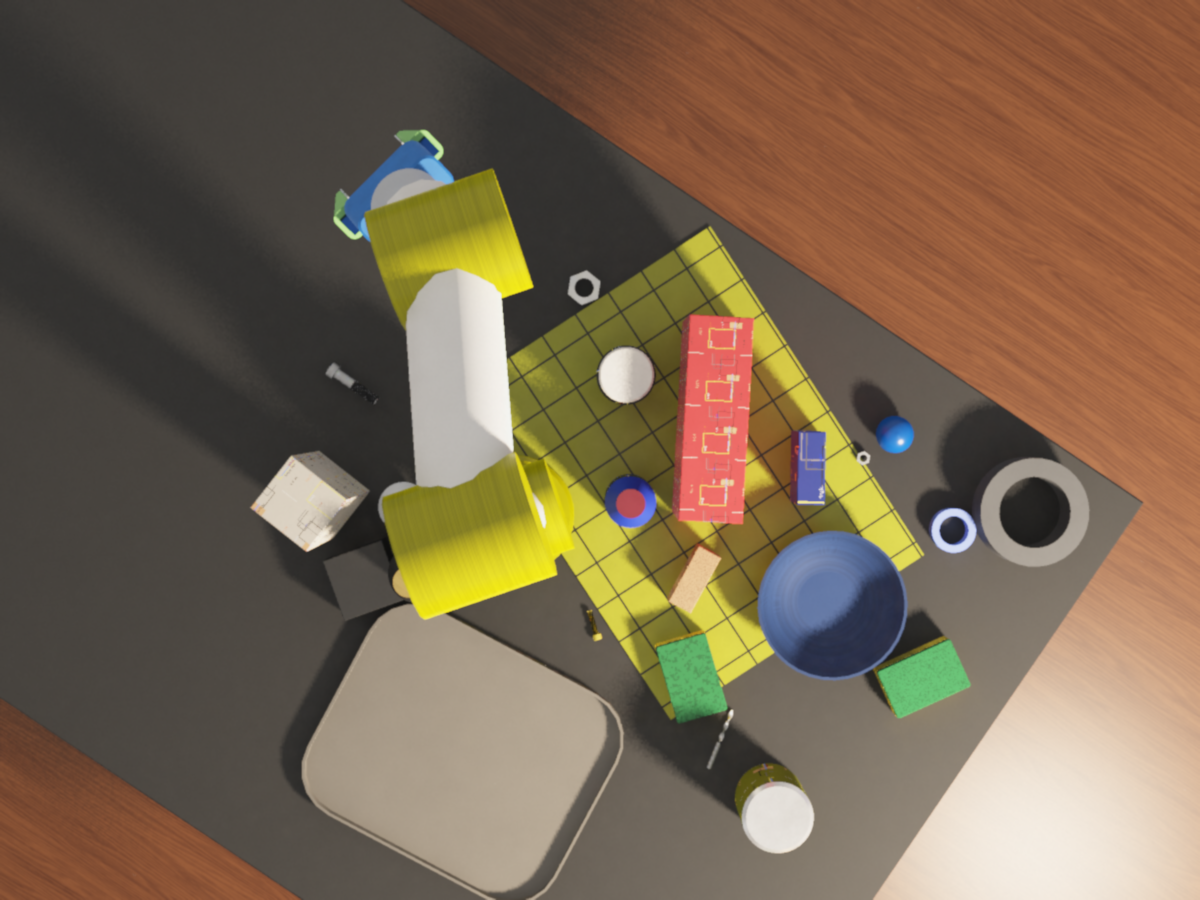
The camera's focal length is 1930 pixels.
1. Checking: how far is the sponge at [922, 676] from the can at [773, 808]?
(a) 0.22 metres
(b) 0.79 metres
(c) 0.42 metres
a
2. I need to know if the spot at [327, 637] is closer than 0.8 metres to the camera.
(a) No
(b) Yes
a
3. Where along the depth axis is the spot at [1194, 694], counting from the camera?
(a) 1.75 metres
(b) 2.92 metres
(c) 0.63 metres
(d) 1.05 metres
b
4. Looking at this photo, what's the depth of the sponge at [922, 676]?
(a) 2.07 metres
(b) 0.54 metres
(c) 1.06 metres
a
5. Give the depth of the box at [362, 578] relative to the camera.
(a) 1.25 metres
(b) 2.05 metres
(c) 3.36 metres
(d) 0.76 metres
b
